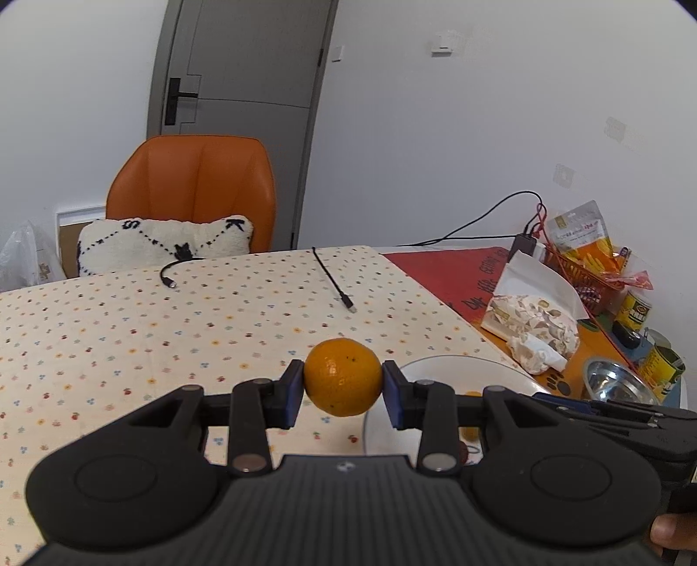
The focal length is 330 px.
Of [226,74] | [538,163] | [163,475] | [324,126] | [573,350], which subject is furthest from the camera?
[324,126]

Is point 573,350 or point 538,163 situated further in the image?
point 538,163

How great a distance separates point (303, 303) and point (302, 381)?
263mm

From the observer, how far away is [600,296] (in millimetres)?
522

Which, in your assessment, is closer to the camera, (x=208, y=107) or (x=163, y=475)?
(x=163, y=475)

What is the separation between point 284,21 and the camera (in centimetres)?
119.4

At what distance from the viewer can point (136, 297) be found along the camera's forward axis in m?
0.339

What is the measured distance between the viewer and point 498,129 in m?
0.784

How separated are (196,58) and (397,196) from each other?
1.147 meters

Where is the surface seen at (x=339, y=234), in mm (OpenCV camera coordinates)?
(-30, -269, 1550)

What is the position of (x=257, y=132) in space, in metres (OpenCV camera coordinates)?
(-0.450, -0.808, 1.474)

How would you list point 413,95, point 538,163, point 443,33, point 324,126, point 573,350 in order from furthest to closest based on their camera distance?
point 324,126 > point 413,95 > point 443,33 > point 538,163 > point 573,350

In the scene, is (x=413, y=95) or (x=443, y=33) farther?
(x=413, y=95)

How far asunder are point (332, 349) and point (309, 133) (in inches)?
68.53

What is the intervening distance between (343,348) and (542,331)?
1.120ft

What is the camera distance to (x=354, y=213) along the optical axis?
142.7 cm

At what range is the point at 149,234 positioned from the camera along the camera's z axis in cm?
66.2

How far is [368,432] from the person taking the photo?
0.658 ft

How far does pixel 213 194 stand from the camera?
2.551ft

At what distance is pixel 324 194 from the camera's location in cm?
161.0

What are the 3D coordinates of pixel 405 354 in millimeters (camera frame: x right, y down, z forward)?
(65, 68, 340)

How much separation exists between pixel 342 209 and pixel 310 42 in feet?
3.130

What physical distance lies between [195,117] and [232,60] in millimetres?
335
